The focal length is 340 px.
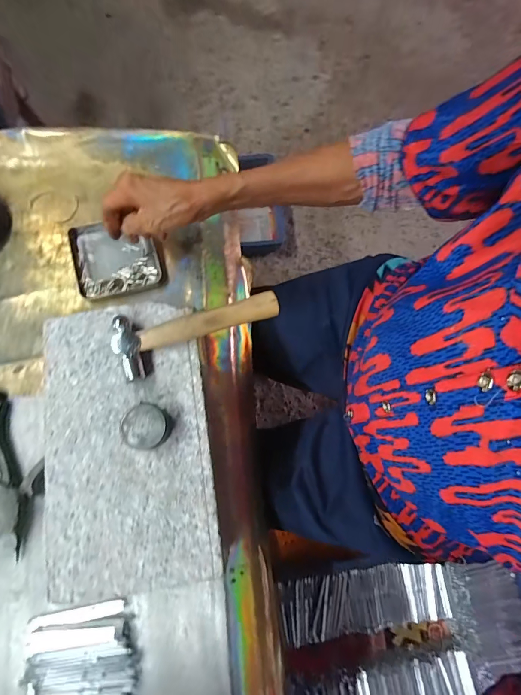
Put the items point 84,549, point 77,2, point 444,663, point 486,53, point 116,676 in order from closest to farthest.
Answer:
point 84,549, point 116,676, point 444,663, point 486,53, point 77,2

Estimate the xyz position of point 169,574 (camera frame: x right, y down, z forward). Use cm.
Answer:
(-7.4, 18.3, 26.8)

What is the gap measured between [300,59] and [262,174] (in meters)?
1.277

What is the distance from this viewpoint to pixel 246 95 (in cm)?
123.3

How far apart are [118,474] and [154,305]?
15.6 cm

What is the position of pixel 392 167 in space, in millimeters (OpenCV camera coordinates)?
(121, -164, 322)

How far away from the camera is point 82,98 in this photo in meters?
1.265

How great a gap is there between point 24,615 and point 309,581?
1.275 feet

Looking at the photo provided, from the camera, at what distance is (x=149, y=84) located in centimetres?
127.0

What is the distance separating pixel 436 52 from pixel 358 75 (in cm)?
34.0

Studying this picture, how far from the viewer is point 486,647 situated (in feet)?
1.680

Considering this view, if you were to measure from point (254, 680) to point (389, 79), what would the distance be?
162.4 cm

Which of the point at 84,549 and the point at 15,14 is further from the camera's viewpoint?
the point at 15,14

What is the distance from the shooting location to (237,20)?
129.9cm

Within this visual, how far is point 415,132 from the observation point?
0.297 meters

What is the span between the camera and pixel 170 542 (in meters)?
0.277

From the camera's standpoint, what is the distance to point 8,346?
1.297ft

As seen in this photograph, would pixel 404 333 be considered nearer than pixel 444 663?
Yes

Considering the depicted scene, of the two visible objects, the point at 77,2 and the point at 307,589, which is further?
the point at 77,2

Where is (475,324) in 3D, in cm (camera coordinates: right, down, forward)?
(13.5, -1.3, 21.4)

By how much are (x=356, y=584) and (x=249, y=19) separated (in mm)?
1777

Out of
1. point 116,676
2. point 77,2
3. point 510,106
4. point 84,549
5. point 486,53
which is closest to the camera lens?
point 510,106

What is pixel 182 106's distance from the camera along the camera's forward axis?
128.4 cm
